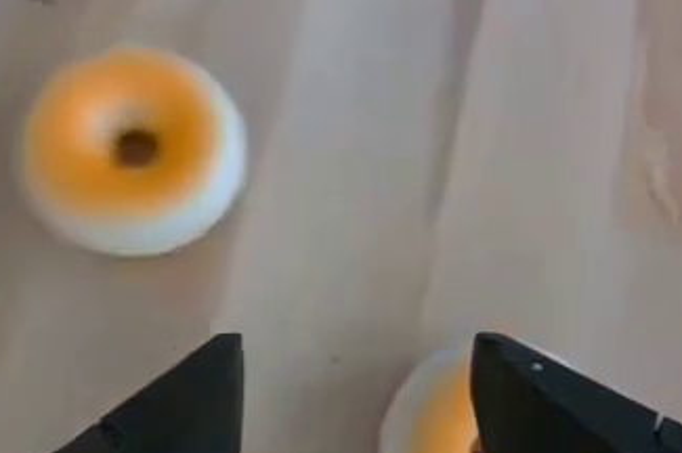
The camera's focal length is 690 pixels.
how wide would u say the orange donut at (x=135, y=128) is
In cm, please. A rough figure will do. 5
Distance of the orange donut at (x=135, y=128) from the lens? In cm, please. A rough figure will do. 15
